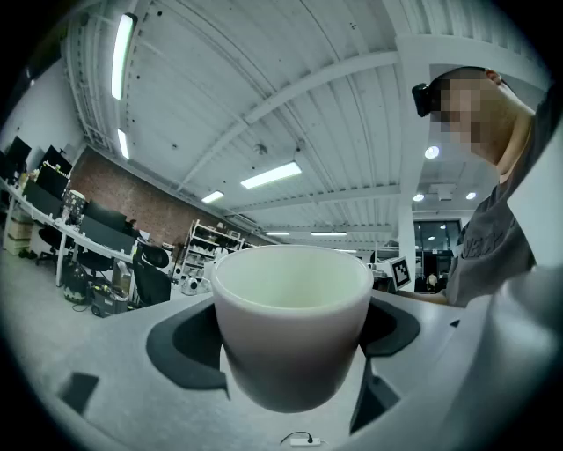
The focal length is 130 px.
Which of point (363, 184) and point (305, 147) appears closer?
point (305, 147)

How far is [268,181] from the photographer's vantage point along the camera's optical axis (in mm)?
2042

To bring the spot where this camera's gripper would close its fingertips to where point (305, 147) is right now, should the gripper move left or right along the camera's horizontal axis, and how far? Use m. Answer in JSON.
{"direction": "right", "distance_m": 0.300}

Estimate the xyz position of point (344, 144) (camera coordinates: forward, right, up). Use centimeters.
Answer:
(154.5, 80.6, 109.8)

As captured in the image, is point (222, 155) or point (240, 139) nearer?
point (240, 139)

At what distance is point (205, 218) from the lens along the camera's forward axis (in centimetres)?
456.8

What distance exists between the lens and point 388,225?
3.345 m

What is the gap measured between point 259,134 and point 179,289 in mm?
3737

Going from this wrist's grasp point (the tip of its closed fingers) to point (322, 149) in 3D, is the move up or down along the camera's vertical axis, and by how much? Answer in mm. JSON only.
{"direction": "up", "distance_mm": 1151}

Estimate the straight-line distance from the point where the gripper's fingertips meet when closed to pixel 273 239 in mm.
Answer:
5052

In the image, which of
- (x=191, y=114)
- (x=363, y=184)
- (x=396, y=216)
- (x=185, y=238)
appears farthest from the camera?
(x=185, y=238)

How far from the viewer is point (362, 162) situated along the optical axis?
5.718ft

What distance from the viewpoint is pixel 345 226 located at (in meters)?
4.064

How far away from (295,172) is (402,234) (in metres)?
2.269

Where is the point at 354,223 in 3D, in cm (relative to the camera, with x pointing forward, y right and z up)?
(381.7, 213.3, 6.0)

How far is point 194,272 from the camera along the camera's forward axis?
3657 mm

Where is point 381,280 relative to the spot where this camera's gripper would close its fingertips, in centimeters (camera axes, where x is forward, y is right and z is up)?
(14.3, 21.4, -7.4)

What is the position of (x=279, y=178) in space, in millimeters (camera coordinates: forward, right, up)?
(1924, -80, 702)

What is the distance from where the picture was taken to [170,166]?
2.660m

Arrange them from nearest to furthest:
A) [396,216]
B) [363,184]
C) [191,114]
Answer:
[191,114] → [363,184] → [396,216]

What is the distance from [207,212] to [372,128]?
5.289 metres

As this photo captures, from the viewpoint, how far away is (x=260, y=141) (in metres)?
1.792

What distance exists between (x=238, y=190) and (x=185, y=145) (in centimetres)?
169.6

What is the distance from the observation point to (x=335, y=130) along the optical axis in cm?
140.2

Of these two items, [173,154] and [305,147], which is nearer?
[305,147]

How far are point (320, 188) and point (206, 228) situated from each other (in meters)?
3.732

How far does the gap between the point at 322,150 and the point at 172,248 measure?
4751 millimetres
